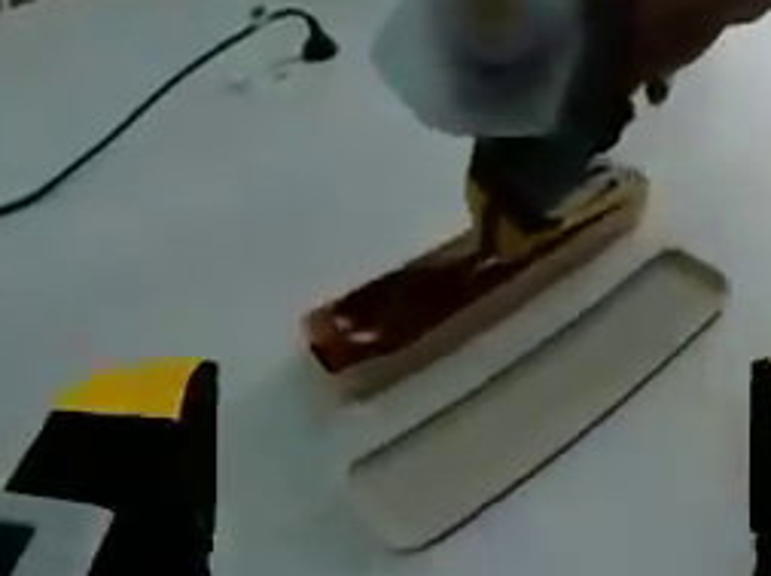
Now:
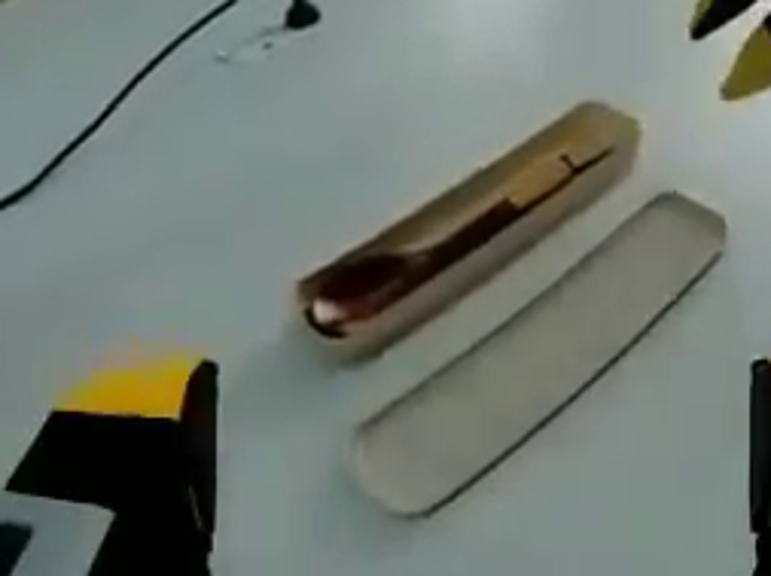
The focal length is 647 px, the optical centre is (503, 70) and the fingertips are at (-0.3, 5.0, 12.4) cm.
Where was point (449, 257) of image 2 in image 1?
[455, 301]
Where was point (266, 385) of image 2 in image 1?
[268, 412]
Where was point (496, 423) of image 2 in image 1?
[496, 463]
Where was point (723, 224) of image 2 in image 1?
[724, 281]
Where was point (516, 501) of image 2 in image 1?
[513, 539]
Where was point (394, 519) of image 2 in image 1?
[392, 553]
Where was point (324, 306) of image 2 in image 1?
[329, 336]
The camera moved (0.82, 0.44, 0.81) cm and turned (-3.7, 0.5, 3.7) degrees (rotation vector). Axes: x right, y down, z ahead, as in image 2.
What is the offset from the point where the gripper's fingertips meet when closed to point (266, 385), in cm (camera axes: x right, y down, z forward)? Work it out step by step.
Match in image 1: (268, 412)
Lens distortion: significant, but it mostly cancels in the depth
Without the rotation = (268, 412) rotated by (3.7, -0.5, -3.7) degrees = (290, 375)
Parallax in x = 290 − 266 = 24 px
Pixels from centre = 290 − 503 = -213 px
Depth = (focal length × move right − pixels from centre × move ahead) ÷ parallax = (647 × 0.82 − (-213) × 0.81) ÷ 24 = (530.54 − (-172.53)) ÷ 24 = 703.07 ÷ 24 = 29.3 cm
Right of the camera ≈ -12.4 cm
Down from the camera ≈ 16.4 cm
Offset = (right, down, depth) − fingertips = (-12.4, 16.4, 29.3) − (-0.3, 5.0, 12.4) = (-12.1, 11.4, 16.9) cm
Would closing now pinch that exact spot? no
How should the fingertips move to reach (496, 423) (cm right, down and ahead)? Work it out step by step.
Match in image 1: (496, 463)
Lens distortion: too large to triangulate
Depth ≈ 26.7 cm
Right of the camera ≈ -0.3 cm
Down from the camera ≈ 16.3 cm
Offset = (right, down, depth) − fingertips = (-0.3, 16.3, 26.7) − (-0.3, 5.0, 12.4) = (0.0, 11.3, 14.3) cm
Would closing now pinch that exact spot? no
